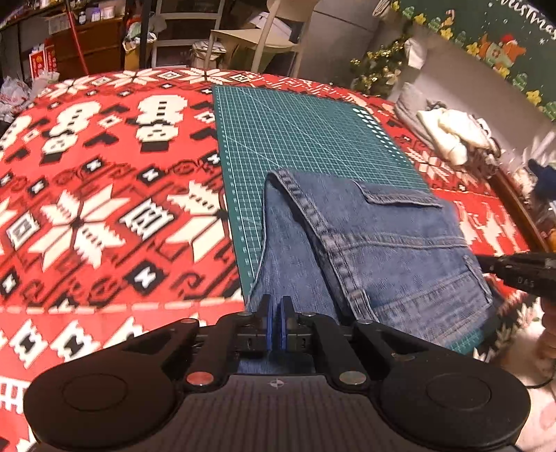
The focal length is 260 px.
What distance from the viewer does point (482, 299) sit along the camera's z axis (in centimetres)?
19.2

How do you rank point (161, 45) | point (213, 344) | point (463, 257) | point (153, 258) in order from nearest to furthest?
point (213, 344) → point (153, 258) → point (463, 257) → point (161, 45)

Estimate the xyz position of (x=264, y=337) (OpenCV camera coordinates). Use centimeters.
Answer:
(-0.5, 3.8, 9.9)

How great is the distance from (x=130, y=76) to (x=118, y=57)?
130.6 centimetres

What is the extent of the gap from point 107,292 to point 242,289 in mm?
97

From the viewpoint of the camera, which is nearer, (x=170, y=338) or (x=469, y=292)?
(x=170, y=338)

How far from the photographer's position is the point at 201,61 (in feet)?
4.199

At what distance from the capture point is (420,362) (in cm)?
6.0

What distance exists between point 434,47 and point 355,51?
59.4cm

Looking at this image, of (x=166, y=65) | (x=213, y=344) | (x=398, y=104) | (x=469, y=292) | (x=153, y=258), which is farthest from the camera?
(x=166, y=65)

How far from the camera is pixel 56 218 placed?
0.161 m

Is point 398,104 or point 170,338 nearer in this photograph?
point 170,338

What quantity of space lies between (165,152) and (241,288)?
16.5cm

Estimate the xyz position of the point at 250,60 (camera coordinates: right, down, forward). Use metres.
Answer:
(-0.164, -1.098, 1.274)

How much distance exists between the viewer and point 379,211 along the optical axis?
216 mm

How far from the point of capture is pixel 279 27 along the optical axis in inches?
46.02

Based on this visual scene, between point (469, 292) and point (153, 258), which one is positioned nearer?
point (153, 258)

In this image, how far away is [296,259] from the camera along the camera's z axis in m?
0.190

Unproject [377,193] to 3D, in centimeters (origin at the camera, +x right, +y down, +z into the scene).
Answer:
(9.6, -4.7, 23.2)

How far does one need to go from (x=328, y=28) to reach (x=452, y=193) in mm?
1504

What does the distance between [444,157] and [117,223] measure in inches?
22.00

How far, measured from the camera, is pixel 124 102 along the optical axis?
27.5 centimetres

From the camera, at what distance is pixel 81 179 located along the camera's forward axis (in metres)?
0.190
